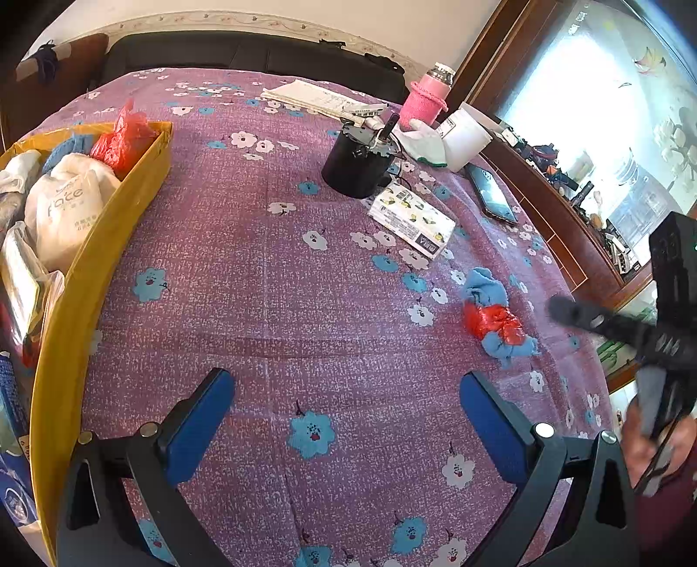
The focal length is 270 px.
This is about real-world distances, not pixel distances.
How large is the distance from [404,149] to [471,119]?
13.9 centimetres

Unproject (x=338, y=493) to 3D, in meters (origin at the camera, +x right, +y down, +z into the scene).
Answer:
(-0.004, 0.090, 0.097)

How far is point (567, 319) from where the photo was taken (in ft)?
0.413

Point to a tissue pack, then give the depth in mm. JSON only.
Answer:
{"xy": [411, 218], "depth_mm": 212}

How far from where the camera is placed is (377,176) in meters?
0.233

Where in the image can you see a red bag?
(119, 140)

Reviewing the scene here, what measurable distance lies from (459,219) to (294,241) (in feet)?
0.748

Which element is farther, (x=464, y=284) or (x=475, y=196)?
(x=475, y=196)

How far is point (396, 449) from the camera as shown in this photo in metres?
0.119

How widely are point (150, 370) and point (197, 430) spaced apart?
1.98 inches

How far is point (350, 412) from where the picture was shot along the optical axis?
124 millimetres

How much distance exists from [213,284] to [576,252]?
1.034 meters

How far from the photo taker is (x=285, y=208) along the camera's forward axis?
0.635 feet

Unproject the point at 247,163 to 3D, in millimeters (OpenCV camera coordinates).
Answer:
(-91, -118, 211)

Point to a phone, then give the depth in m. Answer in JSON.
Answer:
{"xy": [491, 191], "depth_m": 0.410}

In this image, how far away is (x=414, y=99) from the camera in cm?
45.5

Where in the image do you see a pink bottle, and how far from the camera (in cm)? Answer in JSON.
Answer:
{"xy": [424, 96], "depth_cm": 43.4}

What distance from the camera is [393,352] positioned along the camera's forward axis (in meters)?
0.155

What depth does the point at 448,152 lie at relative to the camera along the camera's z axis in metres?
0.393

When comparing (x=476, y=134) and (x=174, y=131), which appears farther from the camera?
(x=476, y=134)

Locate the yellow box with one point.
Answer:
[100, 279]

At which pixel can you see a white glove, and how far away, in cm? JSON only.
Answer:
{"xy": [424, 141], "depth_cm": 37.0}

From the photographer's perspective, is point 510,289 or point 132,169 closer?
point 132,169
